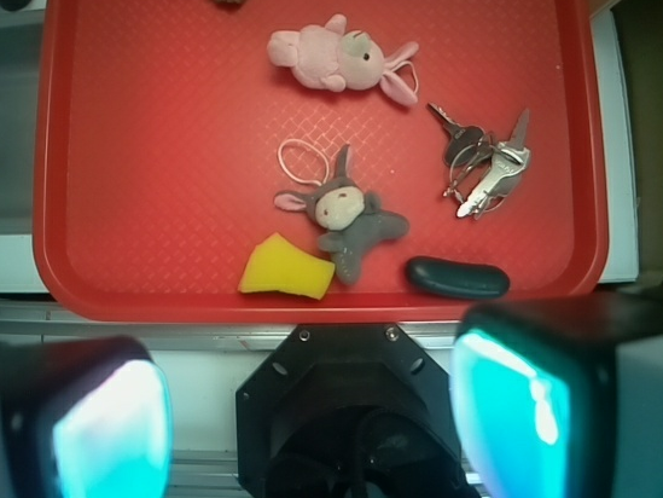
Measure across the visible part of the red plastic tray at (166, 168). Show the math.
Physical size: about 40.1 cm
Edge pixels: (38, 124), (599, 124)
Apparent size = 599 - 38 = 561 px
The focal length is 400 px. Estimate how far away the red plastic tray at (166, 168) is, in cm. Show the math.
Distance from the camera = focal length * physical size / apparent size = 400 * 40.1 / 561 = 28.6 cm
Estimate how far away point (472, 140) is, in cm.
27.6
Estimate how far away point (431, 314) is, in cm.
26.5
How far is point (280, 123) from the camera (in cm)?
28.4
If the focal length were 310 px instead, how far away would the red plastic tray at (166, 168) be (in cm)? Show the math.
Distance from the camera = focal length * physical size / apparent size = 310 * 40.1 / 561 = 22.2 cm
